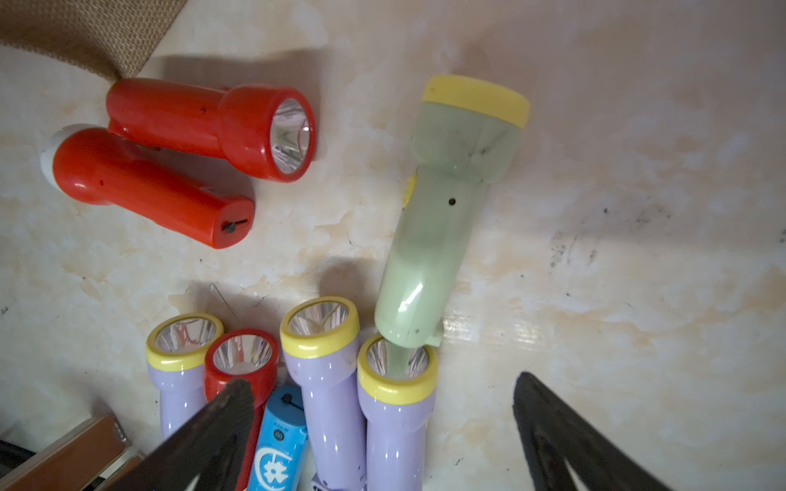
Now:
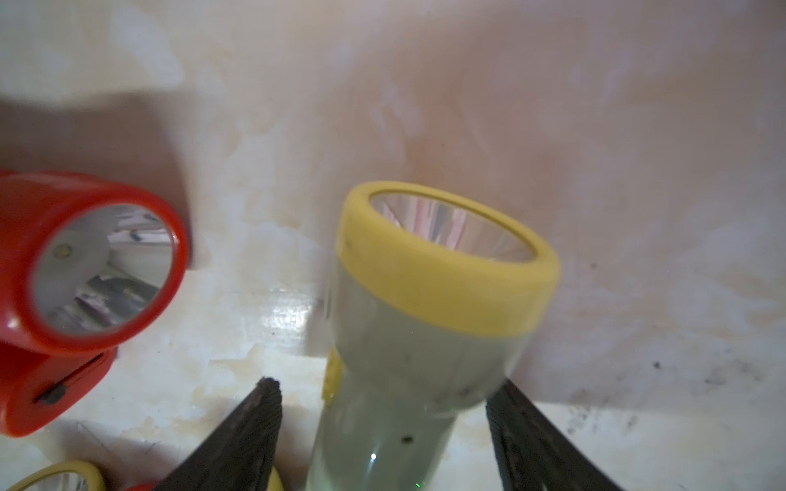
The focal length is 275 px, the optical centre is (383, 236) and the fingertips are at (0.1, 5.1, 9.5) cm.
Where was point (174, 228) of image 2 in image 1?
[311, 127]
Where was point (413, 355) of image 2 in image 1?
[460, 129]
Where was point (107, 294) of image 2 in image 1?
[284, 153]
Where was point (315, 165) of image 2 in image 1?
[399, 88]
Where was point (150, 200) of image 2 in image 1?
[305, 104]
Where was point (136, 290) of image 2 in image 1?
[295, 155]
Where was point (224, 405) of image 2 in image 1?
[319, 261]
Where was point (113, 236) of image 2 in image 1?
[291, 119]
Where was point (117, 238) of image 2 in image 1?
[292, 121]
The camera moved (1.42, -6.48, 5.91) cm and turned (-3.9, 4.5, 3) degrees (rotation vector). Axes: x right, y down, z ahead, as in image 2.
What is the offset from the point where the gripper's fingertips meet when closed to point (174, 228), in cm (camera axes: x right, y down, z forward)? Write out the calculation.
Match in image 1: (311, 127)
Lens distortion: small, but non-square pixels can throw off triangulation
Depth ~ 9.4 cm
Right of the camera = (x - centre x) * depth / focal length = (174 - 383) * 9.4 / 275 = -7.1 cm
Down from the camera = (y - centre y) * depth / focal length = (228 - 236) * 9.4 / 275 = -0.3 cm
From the fingertips = (right, down, depth) - fingertips = (-7.1, -0.3, 9.4) - (0.1, 5.1, 9.5) = (-7.2, -5.4, -0.1) cm
Between the fingers? no
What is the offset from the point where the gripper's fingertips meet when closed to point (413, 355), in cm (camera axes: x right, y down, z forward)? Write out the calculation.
Match in image 1: (460, 129)
Lens distortion: small, but non-square pixels can throw off triangulation
Depth ~ 4.8 cm
Right of the camera ~ 0.5 cm
Down from the camera ~ 1.9 cm
From the fingertips = (right, down, depth) - fingertips = (0.5, 1.9, 4.8) - (0.1, 5.1, 9.5) = (0.4, -3.2, -4.7) cm
Between the fingers? no
